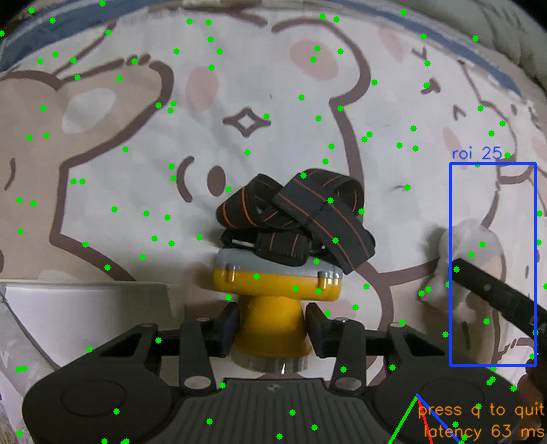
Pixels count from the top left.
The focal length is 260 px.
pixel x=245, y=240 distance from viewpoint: 5 in
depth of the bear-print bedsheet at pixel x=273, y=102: 8 in
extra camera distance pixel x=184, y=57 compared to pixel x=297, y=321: 2 in
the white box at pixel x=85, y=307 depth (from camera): 6 in
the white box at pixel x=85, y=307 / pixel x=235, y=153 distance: 7 in
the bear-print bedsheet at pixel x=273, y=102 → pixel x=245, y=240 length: 5 in
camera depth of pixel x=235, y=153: 8 in
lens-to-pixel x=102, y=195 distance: 7 in
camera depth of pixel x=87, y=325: 6 in
